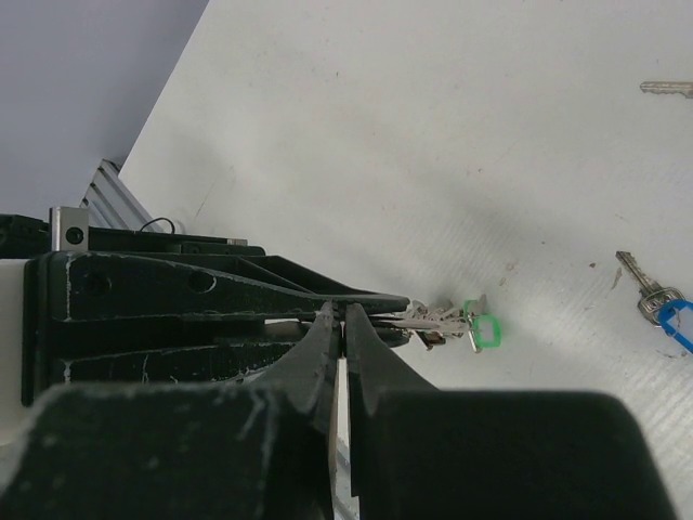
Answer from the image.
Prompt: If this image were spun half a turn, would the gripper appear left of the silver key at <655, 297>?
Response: No.

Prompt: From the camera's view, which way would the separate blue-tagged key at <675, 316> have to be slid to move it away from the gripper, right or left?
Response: Right.

